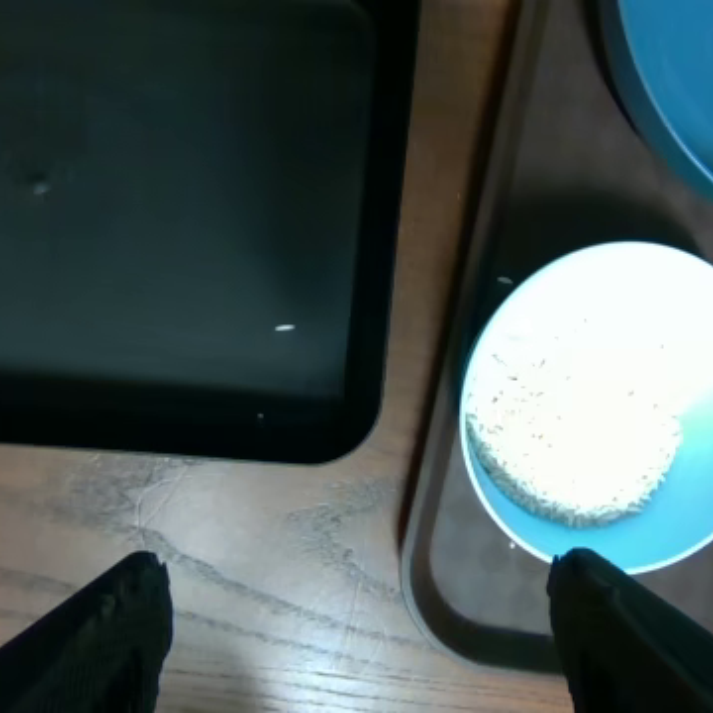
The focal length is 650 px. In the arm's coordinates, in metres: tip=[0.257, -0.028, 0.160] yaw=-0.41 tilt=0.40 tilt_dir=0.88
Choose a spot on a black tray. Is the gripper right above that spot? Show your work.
Black tray: pixel (56, 199)
Spot straight below the gripper: (303, 412)
Error right in the image ≈ -0.096 m
Error up in the image ≈ 0.083 m
Image right, in the arm's axes = (cos(yaw), sin(yaw)) = (cos(-0.41), sin(-0.41)) = (0.917, -0.399)
Image up, in the arm's axes = (-sin(yaw), cos(yaw)) = (0.399, 0.917)
Move = error right × image right + error up × image up = -0.096 × (0.917, -0.399) + 0.083 × (0.399, 0.917) = (-0.055, 0.114) m
Goal = tip + move = (0.257, -0.028) + (-0.055, 0.114) = (0.202, 0.086) m
Distance to move = √((-0.055)² + 0.114²) = 0.127 m
Lined up (within 0.02 m)? 0.127 ≥ 0.02, so no
